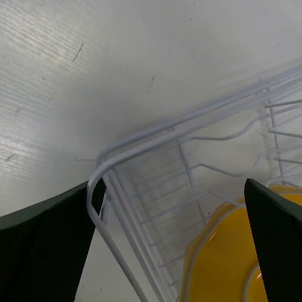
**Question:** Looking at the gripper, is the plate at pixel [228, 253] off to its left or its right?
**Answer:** Right, as far as I can tell.

